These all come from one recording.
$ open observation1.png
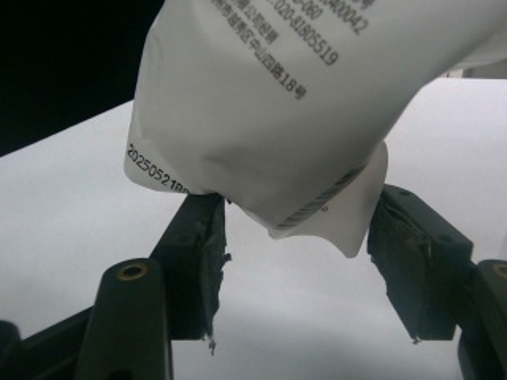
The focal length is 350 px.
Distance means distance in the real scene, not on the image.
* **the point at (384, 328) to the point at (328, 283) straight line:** 3.4 centimetres.
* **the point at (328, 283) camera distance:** 17.2 centimetres.
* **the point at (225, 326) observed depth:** 15.9 centimetres.
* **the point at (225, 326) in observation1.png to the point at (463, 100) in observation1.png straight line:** 33.7 centimetres.
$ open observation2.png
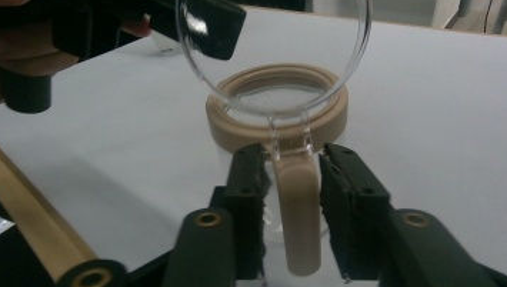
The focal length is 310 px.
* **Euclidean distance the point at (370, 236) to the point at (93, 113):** 38.1 centimetres.
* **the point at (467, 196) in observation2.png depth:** 21.4 centimetres.
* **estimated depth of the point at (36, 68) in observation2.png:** 17.7 centimetres.
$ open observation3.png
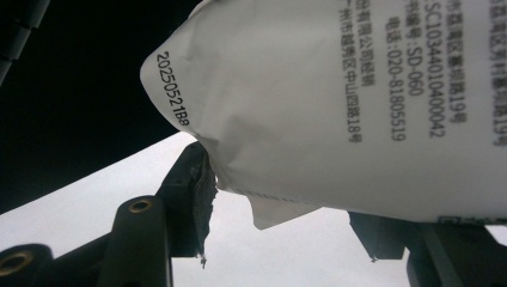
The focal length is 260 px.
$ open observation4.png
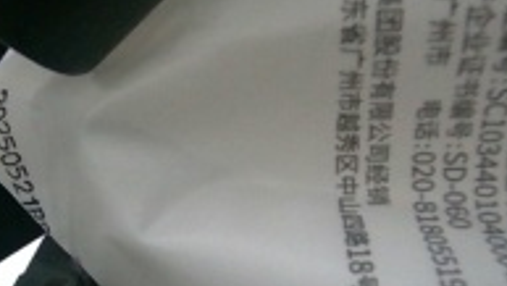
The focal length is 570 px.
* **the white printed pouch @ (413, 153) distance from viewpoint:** 6.0 centimetres.
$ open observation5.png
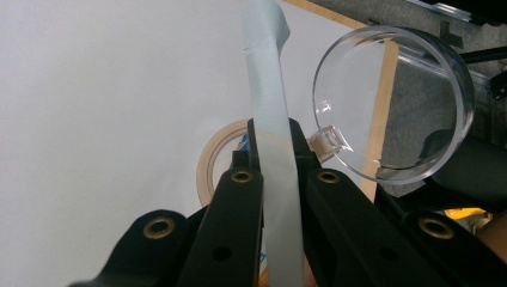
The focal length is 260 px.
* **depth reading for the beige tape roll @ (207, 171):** 16.3 centimetres.
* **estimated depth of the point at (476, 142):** 35.2 centimetres.
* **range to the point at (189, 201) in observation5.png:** 24.5 centimetres.
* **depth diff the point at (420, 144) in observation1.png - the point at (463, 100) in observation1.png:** -6.8 centimetres.
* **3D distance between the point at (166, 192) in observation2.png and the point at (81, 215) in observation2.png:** 6.8 centimetres.
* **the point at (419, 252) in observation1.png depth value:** 7.2 centimetres.
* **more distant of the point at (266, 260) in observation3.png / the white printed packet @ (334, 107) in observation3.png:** The point at (266, 260) in observation3.png.
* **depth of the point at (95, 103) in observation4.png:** 7.2 centimetres.
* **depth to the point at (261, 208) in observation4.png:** 6.6 centimetres.
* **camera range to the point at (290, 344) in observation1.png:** 14.8 centimetres.
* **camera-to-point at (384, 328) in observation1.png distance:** 14.7 centimetres.
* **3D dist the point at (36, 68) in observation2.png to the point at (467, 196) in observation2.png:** 28.8 centimetres.
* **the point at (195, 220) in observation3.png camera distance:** 7.2 centimetres.
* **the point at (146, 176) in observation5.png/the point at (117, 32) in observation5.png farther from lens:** The point at (117, 32) in observation5.png.
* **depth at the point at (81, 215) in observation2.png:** 25.5 centimetres.
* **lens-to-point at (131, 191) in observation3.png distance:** 30.5 centimetres.
